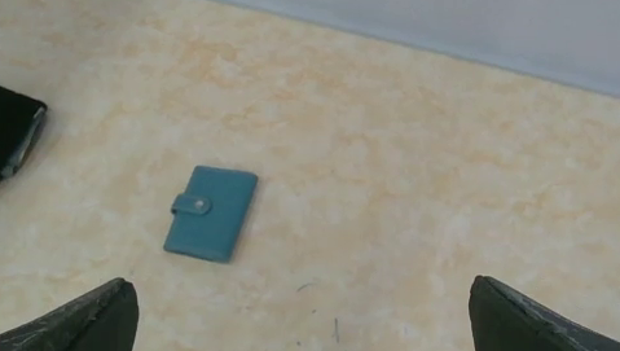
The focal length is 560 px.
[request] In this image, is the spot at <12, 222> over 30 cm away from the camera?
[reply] Yes.
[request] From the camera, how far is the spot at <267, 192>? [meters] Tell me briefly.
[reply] The camera is separated from the spot at <267, 192> by 0.628 m.
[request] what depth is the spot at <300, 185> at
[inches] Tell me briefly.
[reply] The spot at <300, 185> is at a depth of 24.8 in.
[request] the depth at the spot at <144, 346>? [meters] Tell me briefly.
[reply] From the viewpoint of this photo, the spot at <144, 346> is 0.550 m away.
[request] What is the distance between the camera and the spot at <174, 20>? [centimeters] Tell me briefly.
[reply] The depth of the spot at <174, 20> is 78.8 cm.
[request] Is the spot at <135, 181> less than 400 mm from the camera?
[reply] No.
